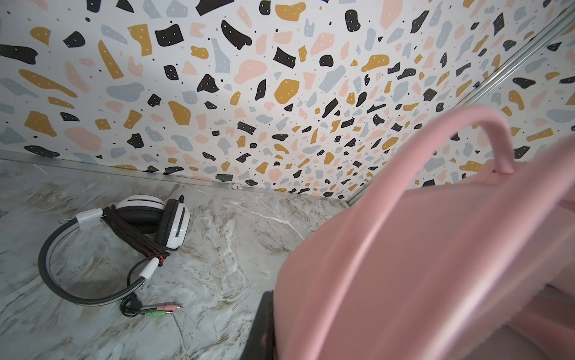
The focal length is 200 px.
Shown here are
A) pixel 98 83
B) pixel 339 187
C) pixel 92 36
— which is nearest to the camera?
pixel 92 36

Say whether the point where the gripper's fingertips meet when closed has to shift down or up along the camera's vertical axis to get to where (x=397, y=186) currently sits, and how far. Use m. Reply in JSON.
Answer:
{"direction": "up", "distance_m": 0.052}

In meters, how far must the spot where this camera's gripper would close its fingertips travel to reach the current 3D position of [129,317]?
0.414

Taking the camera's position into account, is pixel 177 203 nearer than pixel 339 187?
Yes

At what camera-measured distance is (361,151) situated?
0.773 m

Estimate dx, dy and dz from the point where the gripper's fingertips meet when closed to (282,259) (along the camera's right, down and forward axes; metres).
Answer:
(-0.001, 0.145, 0.514)

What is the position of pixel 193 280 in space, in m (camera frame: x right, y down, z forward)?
(-0.199, 0.188, 0.448)

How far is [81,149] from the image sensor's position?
45.3 cm

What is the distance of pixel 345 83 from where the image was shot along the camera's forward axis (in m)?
0.527

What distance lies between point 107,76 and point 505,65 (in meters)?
1.059

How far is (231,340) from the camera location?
0.422 m

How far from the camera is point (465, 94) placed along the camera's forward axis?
0.692m

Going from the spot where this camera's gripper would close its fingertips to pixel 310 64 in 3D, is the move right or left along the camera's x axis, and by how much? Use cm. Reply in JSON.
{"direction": "right", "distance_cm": 6.2}

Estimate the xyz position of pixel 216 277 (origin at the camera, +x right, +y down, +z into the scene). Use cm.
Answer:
(-15.9, 19.3, 47.7)

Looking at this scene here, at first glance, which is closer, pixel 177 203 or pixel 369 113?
pixel 177 203

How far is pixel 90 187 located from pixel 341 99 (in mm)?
642

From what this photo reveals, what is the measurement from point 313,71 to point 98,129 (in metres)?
0.489

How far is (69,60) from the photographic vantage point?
33.3 centimetres

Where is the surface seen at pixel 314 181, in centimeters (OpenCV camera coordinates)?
(12.8, -2.8, 84.3)

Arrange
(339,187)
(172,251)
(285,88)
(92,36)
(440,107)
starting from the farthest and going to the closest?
(339,187) → (440,107) → (285,88) → (172,251) → (92,36)

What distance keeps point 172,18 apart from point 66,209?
39.3cm

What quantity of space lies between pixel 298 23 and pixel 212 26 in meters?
0.163

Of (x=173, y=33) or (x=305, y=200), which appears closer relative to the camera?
(x=173, y=33)

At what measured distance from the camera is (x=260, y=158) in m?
0.649

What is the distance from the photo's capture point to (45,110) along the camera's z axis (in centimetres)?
37.7

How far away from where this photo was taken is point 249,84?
0.457 meters

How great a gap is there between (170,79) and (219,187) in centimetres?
31.6
